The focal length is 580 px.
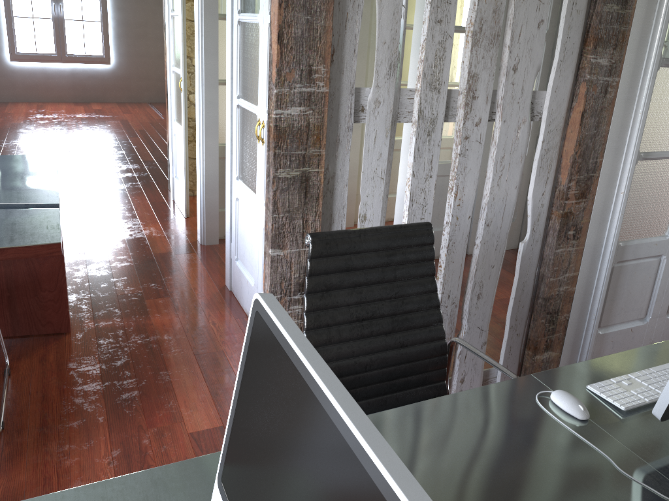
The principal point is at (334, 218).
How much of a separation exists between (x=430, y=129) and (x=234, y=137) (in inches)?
57.7

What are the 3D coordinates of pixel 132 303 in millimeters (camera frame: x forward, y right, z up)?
(3323, -1158, -492)

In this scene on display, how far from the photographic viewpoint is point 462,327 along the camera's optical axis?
2472mm

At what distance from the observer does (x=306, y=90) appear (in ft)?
5.84

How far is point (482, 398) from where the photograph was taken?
143 centimetres

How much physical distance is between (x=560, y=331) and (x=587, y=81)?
3.72ft

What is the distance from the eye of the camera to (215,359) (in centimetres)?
284

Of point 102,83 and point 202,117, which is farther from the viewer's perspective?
point 102,83

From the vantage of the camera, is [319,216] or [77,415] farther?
[77,415]

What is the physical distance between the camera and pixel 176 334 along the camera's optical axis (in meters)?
3.03

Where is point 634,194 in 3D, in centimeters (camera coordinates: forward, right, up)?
(268, 139, 11)

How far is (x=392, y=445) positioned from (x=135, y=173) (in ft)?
17.5

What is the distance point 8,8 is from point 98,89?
184cm

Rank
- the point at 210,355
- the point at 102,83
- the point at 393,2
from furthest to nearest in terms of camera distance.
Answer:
the point at 102,83
the point at 210,355
the point at 393,2

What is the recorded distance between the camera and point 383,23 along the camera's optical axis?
187 cm

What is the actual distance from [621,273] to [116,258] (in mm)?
3074

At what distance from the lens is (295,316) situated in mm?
2028

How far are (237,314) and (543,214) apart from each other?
1.75 metres

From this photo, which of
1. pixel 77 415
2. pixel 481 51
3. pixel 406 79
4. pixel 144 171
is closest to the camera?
pixel 481 51

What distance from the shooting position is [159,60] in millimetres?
10763

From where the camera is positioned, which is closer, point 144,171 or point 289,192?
point 289,192

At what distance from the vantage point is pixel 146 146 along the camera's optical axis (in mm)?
7285

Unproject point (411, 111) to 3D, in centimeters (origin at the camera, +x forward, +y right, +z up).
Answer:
(204, 27, 38)
